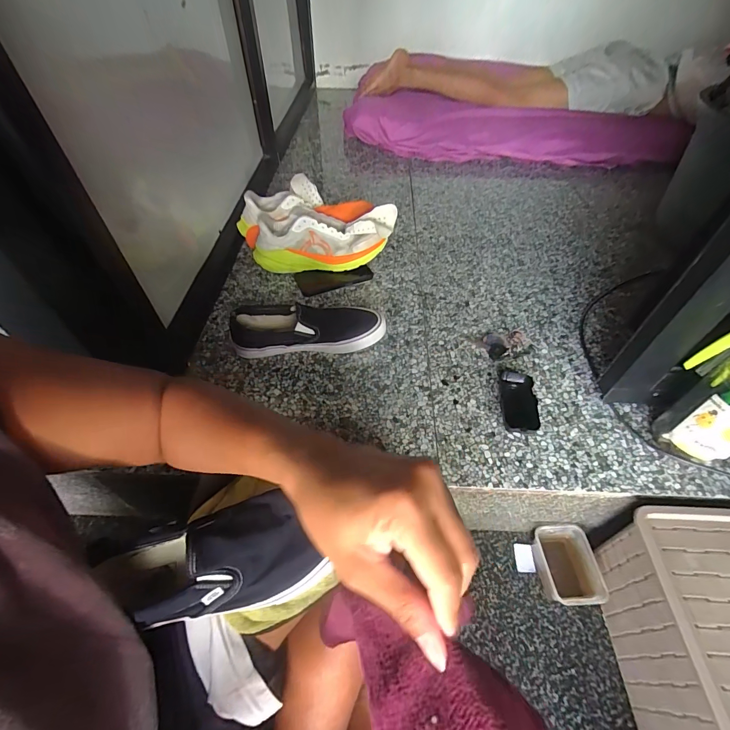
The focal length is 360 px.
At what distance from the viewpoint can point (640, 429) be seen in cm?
56.1

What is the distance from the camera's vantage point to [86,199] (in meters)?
0.39

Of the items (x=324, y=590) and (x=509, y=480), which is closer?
(x=324, y=590)

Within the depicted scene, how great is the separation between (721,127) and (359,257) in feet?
2.74

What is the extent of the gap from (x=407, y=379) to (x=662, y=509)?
0.39 meters

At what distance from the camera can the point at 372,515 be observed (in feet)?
0.64

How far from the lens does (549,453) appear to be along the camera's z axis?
53.6 cm

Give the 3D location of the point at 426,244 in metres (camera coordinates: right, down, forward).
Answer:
(0.151, -0.296, 0.885)

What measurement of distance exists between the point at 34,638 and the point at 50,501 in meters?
0.08

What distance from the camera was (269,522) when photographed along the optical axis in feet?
1.17

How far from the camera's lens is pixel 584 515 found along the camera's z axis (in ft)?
1.84

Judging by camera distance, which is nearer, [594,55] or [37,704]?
[37,704]

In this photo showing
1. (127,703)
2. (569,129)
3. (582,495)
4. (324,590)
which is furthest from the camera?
(569,129)

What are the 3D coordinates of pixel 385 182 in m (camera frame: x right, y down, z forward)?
(0.062, -0.552, 1.094)

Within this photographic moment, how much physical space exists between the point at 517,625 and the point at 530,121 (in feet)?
4.75

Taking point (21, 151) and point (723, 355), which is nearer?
point (21, 151)

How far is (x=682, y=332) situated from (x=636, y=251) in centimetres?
51.5

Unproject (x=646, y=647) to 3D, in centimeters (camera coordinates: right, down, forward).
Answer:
(35.7, 35.8, 45.7)

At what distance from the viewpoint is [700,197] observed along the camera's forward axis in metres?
0.86

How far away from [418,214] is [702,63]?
42.17 inches

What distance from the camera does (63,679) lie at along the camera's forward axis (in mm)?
243

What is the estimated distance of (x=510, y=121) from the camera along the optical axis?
123.2 centimetres

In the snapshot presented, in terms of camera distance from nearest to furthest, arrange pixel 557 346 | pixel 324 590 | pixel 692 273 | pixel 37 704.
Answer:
pixel 37 704, pixel 324 590, pixel 692 273, pixel 557 346
